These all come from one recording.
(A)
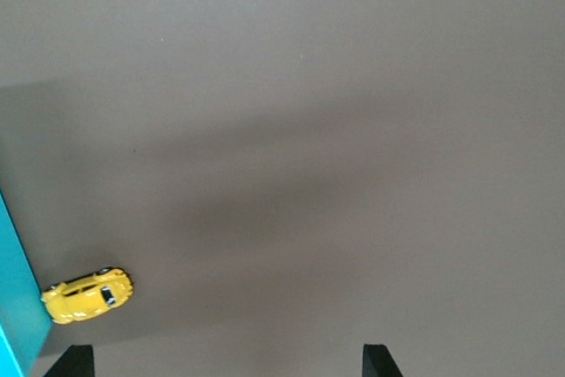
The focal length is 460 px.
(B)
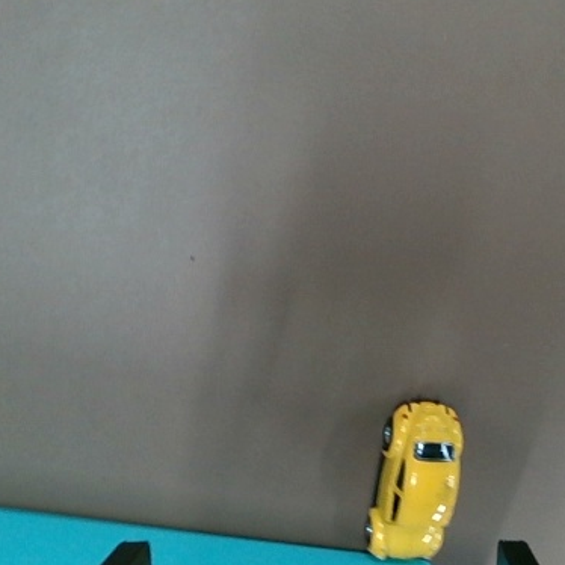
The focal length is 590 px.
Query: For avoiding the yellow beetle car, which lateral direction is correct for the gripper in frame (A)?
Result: right
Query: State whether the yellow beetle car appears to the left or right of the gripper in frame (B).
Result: right
